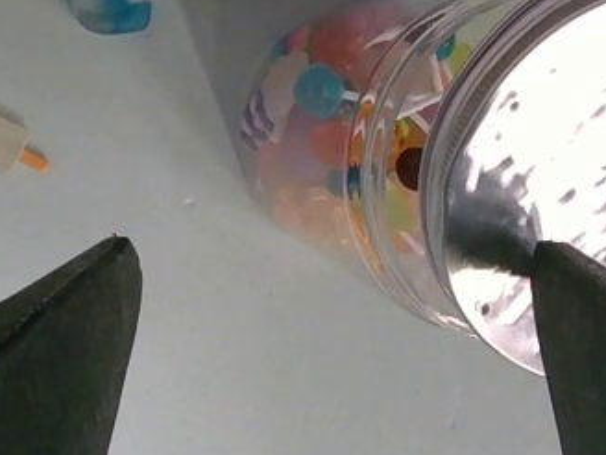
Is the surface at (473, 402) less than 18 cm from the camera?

No.

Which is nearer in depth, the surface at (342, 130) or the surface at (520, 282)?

The surface at (520, 282).

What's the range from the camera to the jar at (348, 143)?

19.2 cm.

